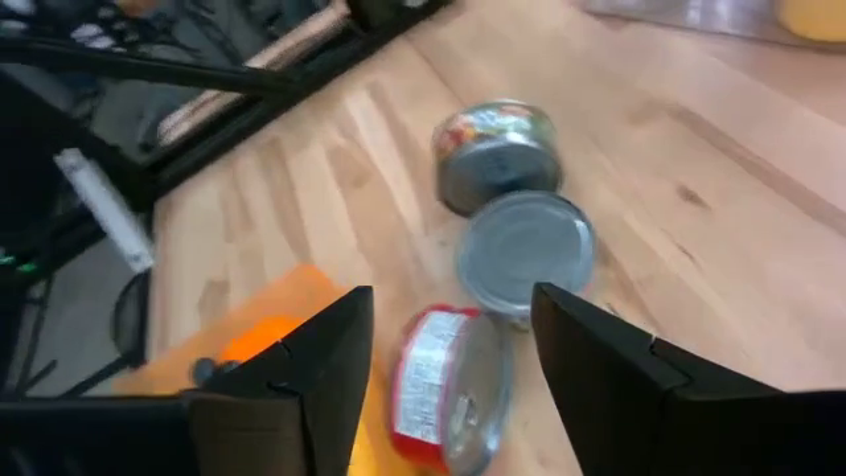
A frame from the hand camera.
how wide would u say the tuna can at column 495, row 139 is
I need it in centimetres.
7.6 centimetres.

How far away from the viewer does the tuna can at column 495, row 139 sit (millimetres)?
254 millimetres.

